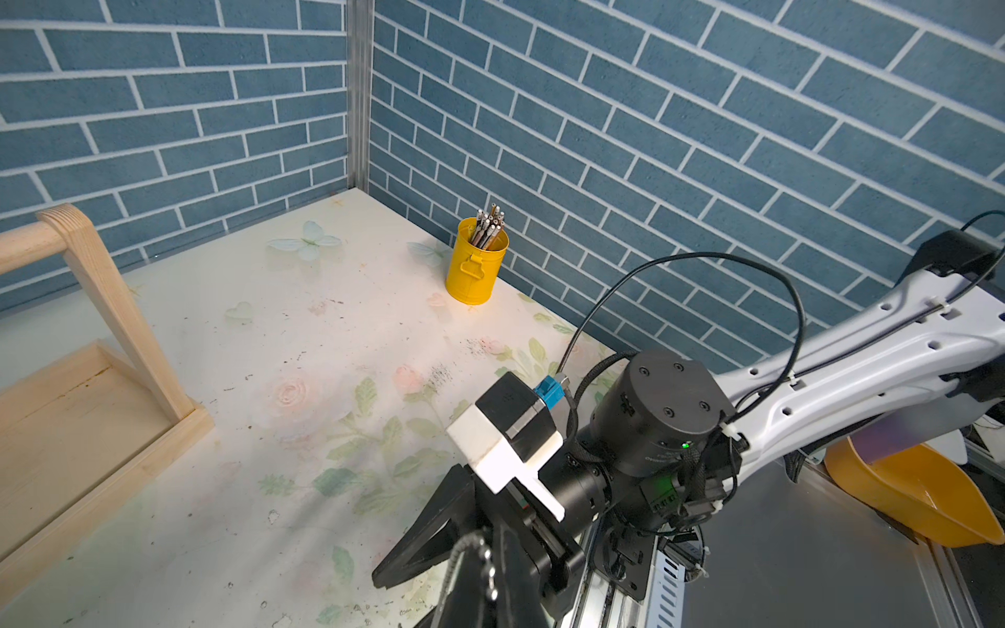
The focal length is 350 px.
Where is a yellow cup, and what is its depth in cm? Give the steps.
Location: (476, 265)
Edge pixels: (453, 254), (498, 271)
Size in pixels = √((498 - 453)² + (271 - 254)²) = 48 px
True size ≈ 8.3 cm
Distance = focal length × true size / size in pixels = 350 × 8.3 / 48 = 60.5 cm
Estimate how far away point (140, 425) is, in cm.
38.1
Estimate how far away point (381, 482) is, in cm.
41.6
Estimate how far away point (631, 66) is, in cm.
48.5
